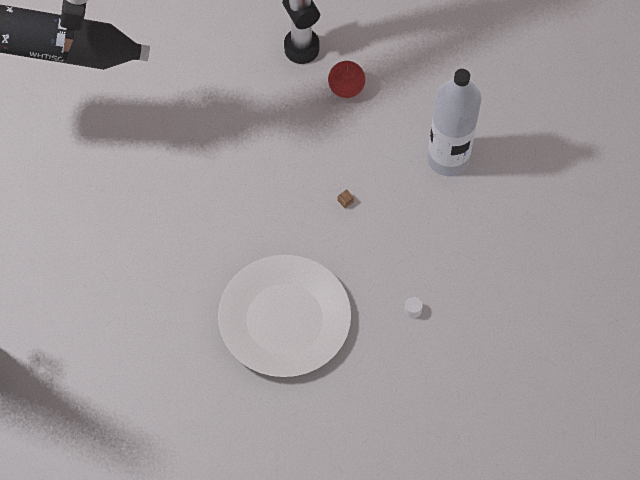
Give the depth of the bottle located at [453, 124] relative to the camera. In cm, please. Leave out the unit. Answer: 273
Depth to the cylinder located at [413, 307], please. In cm, please. Leave out the unit. Answer: 275
How far back from the lens is the point at [323, 313]? In cm, please. Leave out the unit. Answer: 277
